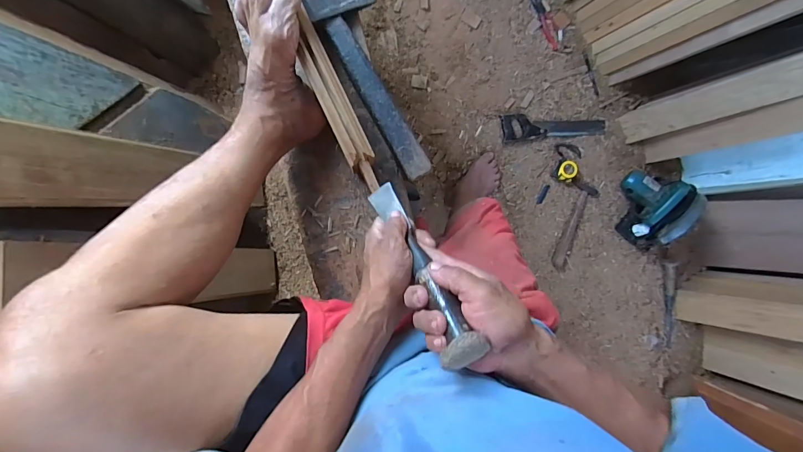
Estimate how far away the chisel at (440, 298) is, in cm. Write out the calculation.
Edge pixels: (368, 197), (471, 363)
Actual size ≈ 21.3 cm
Size in the image = √((471 − 368)² + (363 − 197)²) = 195 px
Focal length ≈ 380 px
Depth = focal length × actual size ÷ size in the image = 380 × 21.3 ÷ 195 = 41.5 cm
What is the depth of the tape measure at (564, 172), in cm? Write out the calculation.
Edge pixels: (552, 175), (578, 175)
Actual size ≈ 8.7 cm
Size in the image = 578 − 552 = 26 px
Depth = focal length × actual size ÷ size in the image = 380 × 8.7 ÷ 26 = 127.2 cm
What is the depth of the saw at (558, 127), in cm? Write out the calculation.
Edge pixels: (502, 131), (604, 120)
Actual size ≈ 34.0 cm
Size in the image = √((604 − 502)² + (131 − 120)²) = 103 px
Depth = focal length × actual size ÷ size in the image = 380 × 34.0 ÷ 103 = 125.4 cm
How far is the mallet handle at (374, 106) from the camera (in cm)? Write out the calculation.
Edge pixels: (328, 19), (422, 176)
Actual size ≈ 27.5 cm
Size in the image = √((422 − 328)² + (176 − 19)²) = 183 px
Depth = focal length × actual size ÷ size in the image = 380 × 27.5 ÷ 183 = 57.1 cm
